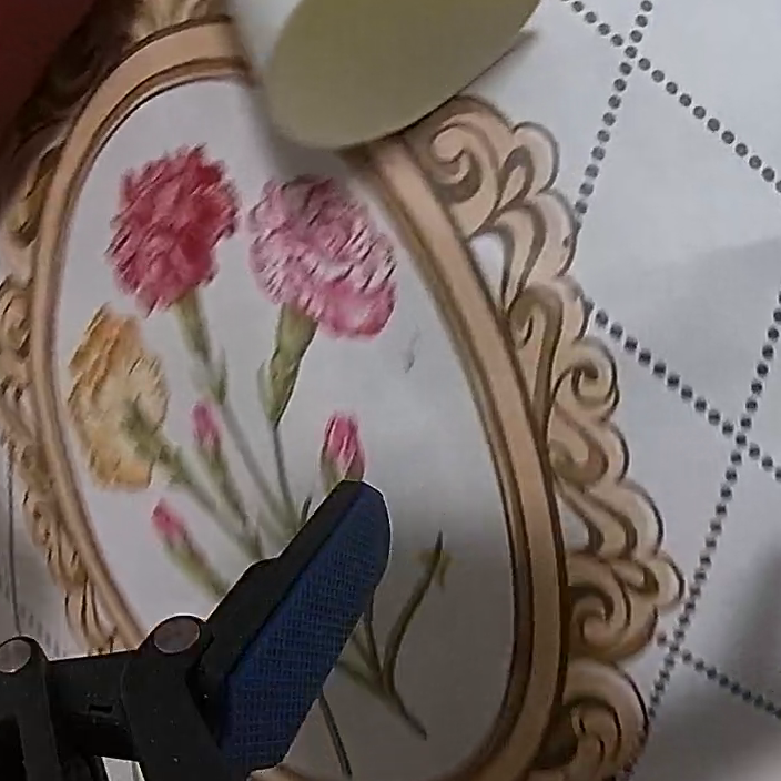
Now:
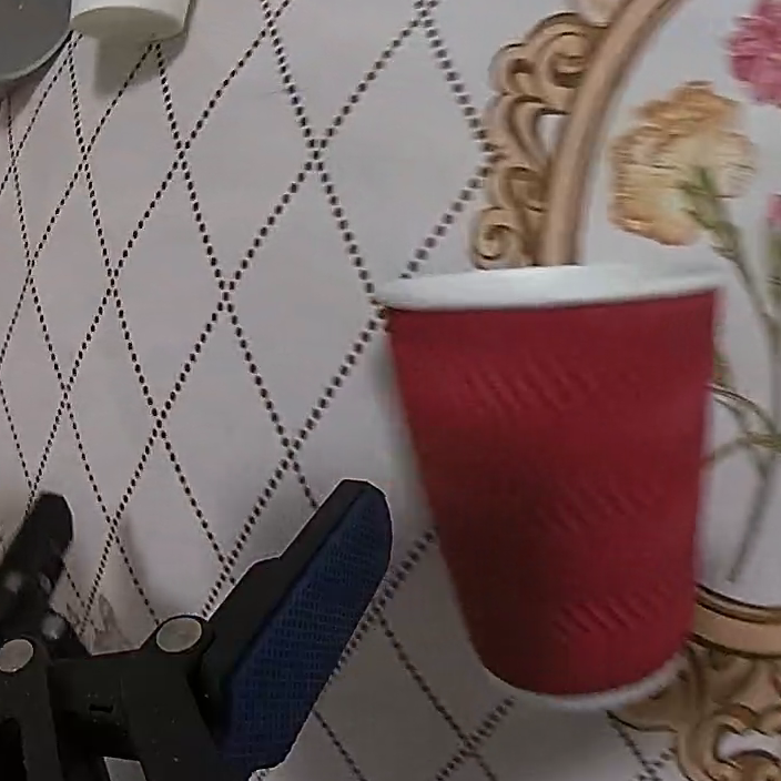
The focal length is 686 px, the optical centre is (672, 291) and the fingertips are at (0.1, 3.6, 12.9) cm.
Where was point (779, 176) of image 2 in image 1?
[188, 385]
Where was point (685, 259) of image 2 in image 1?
[153, 499]
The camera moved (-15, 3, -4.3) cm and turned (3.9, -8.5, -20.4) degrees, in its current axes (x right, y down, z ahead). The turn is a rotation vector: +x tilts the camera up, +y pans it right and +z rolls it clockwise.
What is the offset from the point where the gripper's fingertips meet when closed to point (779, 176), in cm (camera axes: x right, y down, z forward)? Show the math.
Match in image 1: (188, 385)
Lens distortion: too large to triangulate
Depth ≈ 21.8 cm
Right of the camera = (x − centre x) × depth / focal length = (779 − 672) × 21.8 / 686 = 3.4 cm
Down from the camera = (y − centre y) × depth / focal length = (176 − 291) × 21.8 / 686 = -3.7 cm
Offset = (right, down, depth) − fingertips = (3.4, -3.7, 21.8) − (0.1, 3.6, 12.9) = (3.3, -7.3, 8.9) cm
If I closed now, would that point be between the fingertips? no
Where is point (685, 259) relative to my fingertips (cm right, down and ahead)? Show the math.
Match in image 1: (153, 499)
Lens distortion: too large to triangulate
Depth ≈ 21.7 cm
Right of the camera = (x − centre x) × depth / focal length = (685 − 672) × 21.7 / 686 = 0.4 cm
Down from the camera = (y − centre y) × depth / focal length = (259 − 291) × 21.7 / 686 = -1.0 cm
Offset = (right, down, depth) − fingertips = (0.4, -1.0, 21.7) − (0.1, 3.6, 12.9) = (0.3, -4.6, 8.8) cm
If I closed now, would that point be between the fingertips? no
